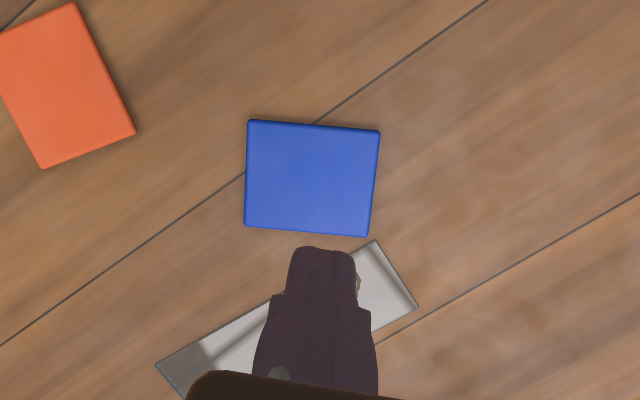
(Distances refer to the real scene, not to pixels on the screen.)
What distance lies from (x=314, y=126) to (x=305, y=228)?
56mm

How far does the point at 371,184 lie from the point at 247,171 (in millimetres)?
67

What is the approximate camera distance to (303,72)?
0.239 metres

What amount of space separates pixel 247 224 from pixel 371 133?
8.4cm

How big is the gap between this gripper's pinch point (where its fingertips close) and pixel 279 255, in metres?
0.106

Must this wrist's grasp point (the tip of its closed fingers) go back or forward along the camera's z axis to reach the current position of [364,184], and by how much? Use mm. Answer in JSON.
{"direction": "forward", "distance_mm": 83}

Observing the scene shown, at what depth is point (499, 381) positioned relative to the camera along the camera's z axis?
0.288 metres

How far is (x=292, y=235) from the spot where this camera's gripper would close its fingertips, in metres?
0.100

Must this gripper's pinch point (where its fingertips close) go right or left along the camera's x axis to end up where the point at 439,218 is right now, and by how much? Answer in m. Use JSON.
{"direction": "right", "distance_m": 0.065}

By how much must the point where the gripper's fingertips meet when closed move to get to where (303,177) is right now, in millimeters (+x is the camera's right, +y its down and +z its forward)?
(-9, -37, 83)

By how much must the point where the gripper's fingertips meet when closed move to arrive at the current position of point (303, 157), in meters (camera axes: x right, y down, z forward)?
(-0.009, -0.047, 0.080)

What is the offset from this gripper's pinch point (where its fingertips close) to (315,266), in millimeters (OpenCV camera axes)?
(-2, -4, -18)

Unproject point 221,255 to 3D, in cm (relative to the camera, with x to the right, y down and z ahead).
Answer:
(-5.7, 3.2, 27.1)

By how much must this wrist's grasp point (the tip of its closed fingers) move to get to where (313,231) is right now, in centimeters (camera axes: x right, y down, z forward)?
(-0.4, -0.8, 9.2)

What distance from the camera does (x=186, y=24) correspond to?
0.770 feet

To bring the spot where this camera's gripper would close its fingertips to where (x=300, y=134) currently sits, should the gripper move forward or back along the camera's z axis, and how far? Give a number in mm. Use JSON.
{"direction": "forward", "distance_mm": 77}

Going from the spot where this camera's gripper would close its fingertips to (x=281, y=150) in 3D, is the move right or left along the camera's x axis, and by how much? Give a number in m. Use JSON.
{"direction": "left", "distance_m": 0.021}

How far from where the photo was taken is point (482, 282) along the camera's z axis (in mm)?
269

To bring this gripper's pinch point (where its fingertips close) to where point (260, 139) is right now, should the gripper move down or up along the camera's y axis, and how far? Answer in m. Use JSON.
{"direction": "up", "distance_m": 0.057}

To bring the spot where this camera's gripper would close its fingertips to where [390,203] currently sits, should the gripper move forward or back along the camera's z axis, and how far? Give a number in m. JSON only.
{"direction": "forward", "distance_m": 0.091}
